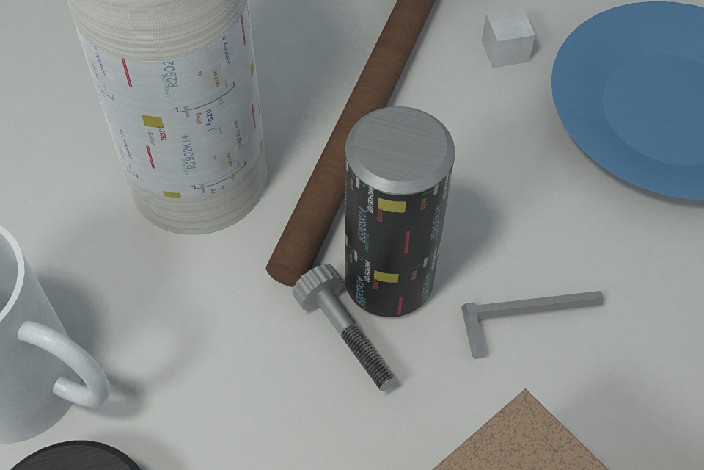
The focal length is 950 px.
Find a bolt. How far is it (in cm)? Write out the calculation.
Location: (325, 297)
Opposite edges: (306, 273), (391, 385)
Span in pixels = √((391 − 306)² + (385 − 273)²) = 141 px
Actual span ≈ 8.0 cm
Depth = focal length × actual span / span in pixels = 950 × 8.0 / 141 = 53.9 cm
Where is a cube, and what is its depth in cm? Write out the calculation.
Location: (507, 37)
Opposite edges: (503, 10), (512, 64)
Span in pixels = √((512 − 503)² + (64 − 10)²) = 55 px
Actual span ≈ 3.7 cm
Depth = focal length × actual span / span in pixels = 950 × 3.7 / 55 = 63.9 cm
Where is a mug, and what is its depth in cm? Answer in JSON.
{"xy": [31, 367], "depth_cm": 46.7}
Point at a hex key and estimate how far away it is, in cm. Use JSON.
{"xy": [516, 308], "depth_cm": 55.2}
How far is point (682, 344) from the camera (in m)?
0.549
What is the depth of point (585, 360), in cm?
54.3
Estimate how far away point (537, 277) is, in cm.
57.2
